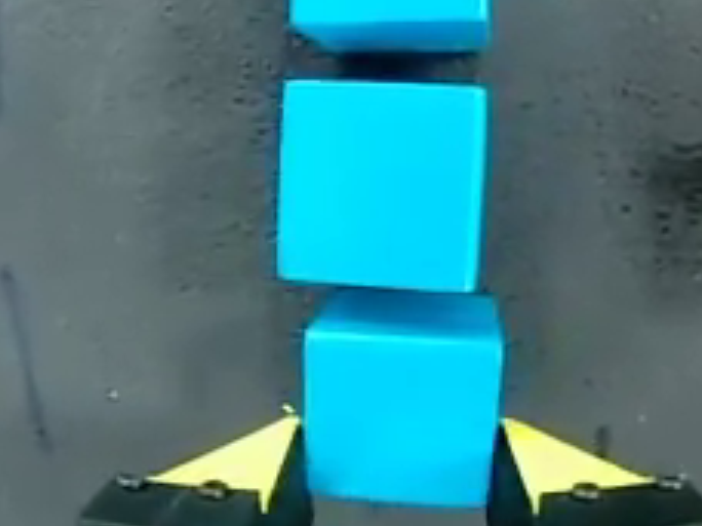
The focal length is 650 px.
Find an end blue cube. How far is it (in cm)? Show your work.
Pixel: (398, 392)
Endpoints: (303, 398), (500, 398)
Apparent size = 500 - 303 = 197 px
Actual size ~ 3.0 cm
Distance from the camera = focal length * actual size / apparent size = 650 * 3.0 / 197 = 9.9 cm
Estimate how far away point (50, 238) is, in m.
0.131
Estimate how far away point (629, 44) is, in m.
0.117
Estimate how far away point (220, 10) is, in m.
0.125
